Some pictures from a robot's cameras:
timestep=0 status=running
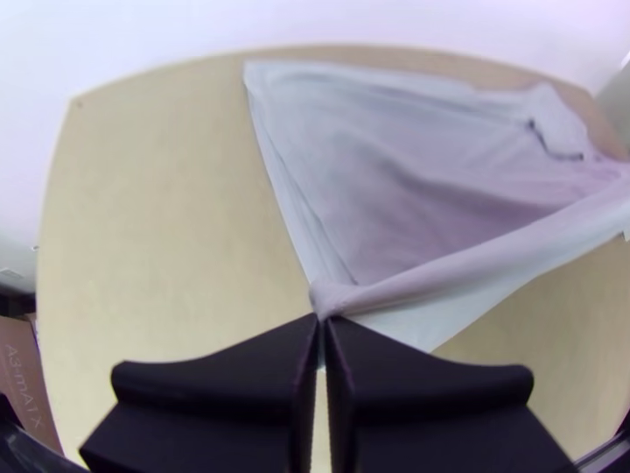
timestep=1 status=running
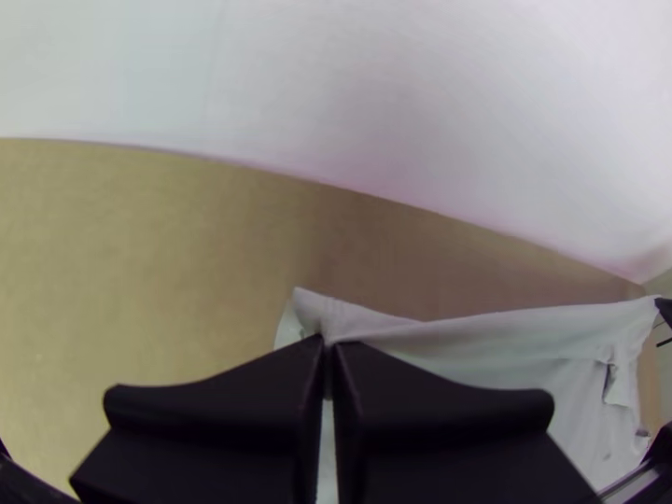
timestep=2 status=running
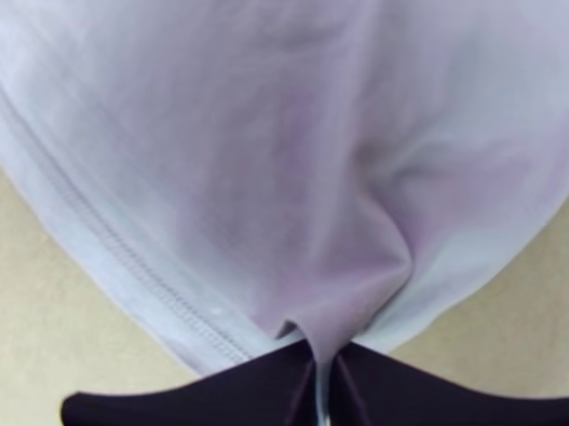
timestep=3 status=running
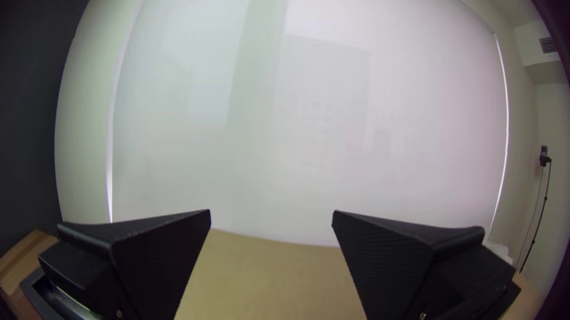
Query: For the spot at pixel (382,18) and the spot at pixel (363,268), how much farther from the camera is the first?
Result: 427 mm
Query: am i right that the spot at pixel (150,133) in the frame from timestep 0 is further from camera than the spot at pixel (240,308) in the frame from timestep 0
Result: Yes
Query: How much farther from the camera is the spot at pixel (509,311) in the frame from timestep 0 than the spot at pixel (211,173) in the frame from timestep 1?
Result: 51 mm
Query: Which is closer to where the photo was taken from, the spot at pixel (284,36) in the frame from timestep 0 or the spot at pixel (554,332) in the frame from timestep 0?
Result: The spot at pixel (554,332) in the frame from timestep 0
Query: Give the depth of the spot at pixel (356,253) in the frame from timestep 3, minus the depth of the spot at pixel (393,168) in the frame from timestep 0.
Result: -217 mm
